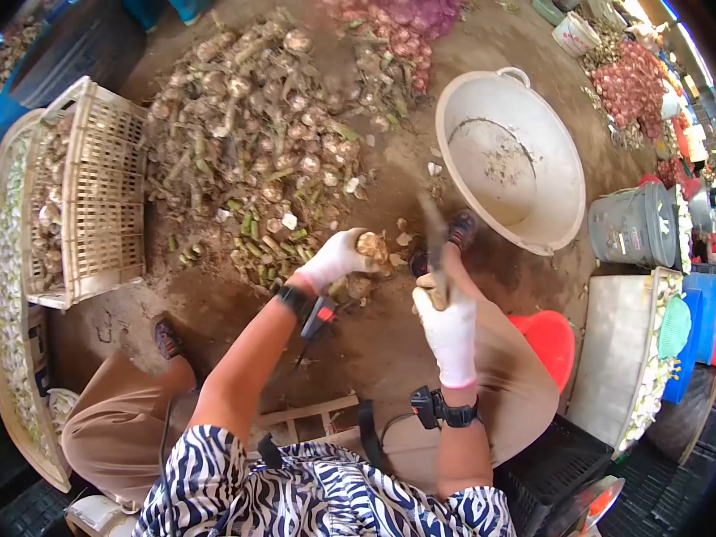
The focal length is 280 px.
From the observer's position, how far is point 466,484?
275mm

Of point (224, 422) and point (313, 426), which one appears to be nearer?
point (224, 422)

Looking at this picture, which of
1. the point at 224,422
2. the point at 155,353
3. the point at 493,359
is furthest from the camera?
the point at 155,353

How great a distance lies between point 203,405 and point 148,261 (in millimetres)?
593

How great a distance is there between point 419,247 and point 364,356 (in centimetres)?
31.4

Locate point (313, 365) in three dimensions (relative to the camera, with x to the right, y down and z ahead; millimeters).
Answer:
(-114, 250, 667)

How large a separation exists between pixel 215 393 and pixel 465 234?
2.173 feet

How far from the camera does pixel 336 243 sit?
0.44m

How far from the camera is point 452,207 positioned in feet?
2.41

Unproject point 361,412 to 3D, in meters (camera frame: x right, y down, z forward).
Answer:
(0.011, 0.311, 0.535)

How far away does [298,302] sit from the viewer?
40.6 centimetres

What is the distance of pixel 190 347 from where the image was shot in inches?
24.22

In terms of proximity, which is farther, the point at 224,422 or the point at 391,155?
the point at 391,155

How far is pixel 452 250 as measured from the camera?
1.998 ft

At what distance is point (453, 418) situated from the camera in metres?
0.32

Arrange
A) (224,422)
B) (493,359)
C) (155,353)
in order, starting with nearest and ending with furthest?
(224,422), (493,359), (155,353)

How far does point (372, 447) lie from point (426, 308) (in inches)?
11.80

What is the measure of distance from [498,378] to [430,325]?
194 mm

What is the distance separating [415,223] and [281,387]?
0.57 meters

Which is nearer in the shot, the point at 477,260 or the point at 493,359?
the point at 493,359

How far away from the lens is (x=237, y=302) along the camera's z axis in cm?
65.9

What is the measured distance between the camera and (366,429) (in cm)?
47.6

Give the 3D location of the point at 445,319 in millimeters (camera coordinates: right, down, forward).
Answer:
(103, 59, 308)
